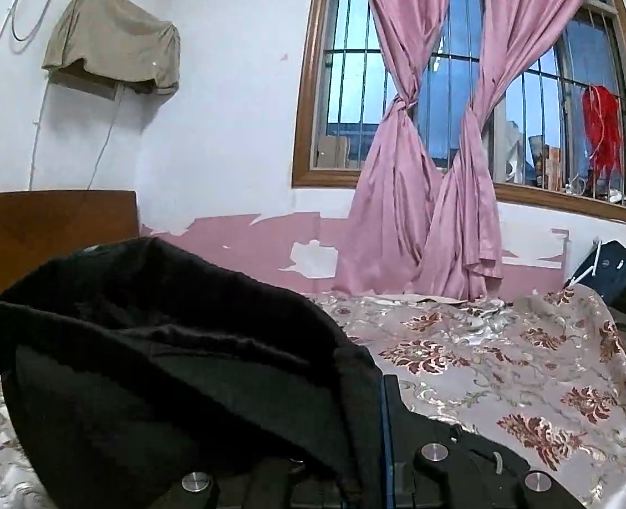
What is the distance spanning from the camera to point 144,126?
167.5cm

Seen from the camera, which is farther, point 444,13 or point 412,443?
point 444,13

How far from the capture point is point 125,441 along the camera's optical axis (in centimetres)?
9.3

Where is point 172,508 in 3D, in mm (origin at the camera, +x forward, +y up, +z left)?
(53, -51, 32)

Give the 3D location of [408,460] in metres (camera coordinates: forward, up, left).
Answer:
(0.068, -0.048, -0.022)

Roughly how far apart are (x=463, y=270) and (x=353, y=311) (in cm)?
50.9

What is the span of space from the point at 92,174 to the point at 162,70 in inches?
25.18

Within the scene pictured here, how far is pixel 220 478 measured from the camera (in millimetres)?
68

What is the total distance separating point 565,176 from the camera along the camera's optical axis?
124.0cm

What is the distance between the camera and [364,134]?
1.467 m

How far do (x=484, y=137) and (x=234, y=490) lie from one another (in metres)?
1.558

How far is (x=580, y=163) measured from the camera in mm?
1222

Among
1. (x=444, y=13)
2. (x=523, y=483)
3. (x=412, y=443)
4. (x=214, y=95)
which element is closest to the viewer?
(x=523, y=483)

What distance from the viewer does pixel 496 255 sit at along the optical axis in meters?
1.240

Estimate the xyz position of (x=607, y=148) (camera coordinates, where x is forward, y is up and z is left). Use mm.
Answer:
(1126, 576, -1361)

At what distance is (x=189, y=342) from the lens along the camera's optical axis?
0.383 feet

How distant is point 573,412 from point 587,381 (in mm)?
195

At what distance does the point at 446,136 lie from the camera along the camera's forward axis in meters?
1.361

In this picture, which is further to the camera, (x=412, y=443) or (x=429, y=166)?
(x=429, y=166)

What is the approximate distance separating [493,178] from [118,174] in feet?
5.872

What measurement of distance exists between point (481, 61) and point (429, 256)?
0.929 metres

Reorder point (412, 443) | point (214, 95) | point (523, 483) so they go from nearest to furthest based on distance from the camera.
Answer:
point (523, 483), point (412, 443), point (214, 95)

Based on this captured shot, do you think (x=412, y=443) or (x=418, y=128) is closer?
(x=412, y=443)
